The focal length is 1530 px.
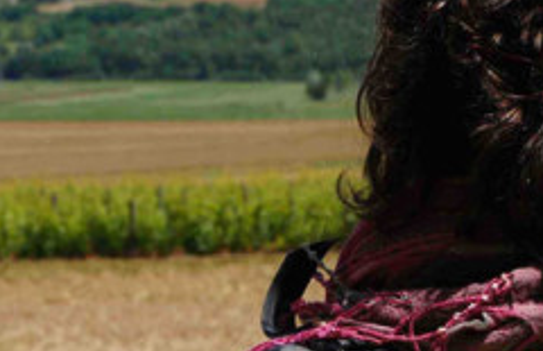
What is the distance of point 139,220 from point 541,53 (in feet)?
108

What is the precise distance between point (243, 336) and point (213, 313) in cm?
350

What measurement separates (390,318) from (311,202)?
33323mm

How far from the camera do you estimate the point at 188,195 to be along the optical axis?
1386 inches

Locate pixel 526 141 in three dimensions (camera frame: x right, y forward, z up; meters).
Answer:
(0.27, 1.65, 0.04)

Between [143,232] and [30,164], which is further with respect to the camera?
[30,164]

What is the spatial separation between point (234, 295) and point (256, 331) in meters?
5.81

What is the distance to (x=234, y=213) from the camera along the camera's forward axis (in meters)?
35.0

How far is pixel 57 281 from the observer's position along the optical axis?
29874mm

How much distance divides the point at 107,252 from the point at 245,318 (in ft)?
42.1

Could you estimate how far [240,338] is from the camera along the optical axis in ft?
64.1

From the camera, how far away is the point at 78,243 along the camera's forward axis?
113ft

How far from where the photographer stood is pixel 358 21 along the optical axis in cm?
276

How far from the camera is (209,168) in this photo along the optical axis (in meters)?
56.0

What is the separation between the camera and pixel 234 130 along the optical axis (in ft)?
251

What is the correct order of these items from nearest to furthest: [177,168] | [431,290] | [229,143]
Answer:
[431,290]
[177,168]
[229,143]

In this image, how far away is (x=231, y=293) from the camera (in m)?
26.8

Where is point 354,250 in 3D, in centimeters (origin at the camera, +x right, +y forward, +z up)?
(10, 183, -9)

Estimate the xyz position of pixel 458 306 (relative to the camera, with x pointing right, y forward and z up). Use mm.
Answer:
(196, 1619, -137)

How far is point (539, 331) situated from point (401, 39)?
41 centimetres

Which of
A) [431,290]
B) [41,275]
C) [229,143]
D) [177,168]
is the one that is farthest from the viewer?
[229,143]

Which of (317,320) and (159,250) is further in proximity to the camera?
(159,250)

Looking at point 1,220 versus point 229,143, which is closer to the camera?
point 1,220
